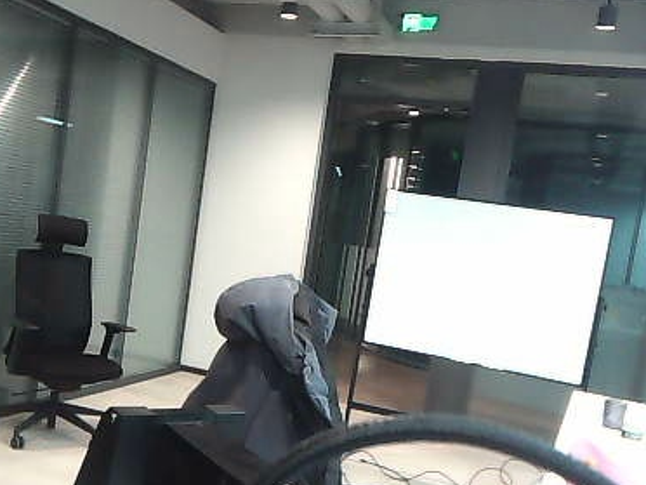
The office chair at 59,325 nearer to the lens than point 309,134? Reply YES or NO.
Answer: YES.
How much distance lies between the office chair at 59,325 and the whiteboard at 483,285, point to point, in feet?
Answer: ~5.9 feet.
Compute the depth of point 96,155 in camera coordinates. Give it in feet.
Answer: ~13.3 feet.
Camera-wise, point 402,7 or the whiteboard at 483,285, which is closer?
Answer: The whiteboard at 483,285.
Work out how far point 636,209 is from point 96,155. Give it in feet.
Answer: ~9.3 feet.
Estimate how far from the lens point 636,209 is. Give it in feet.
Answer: ~14.0 feet.
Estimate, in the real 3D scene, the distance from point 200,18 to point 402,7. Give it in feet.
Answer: ~3.9 feet.
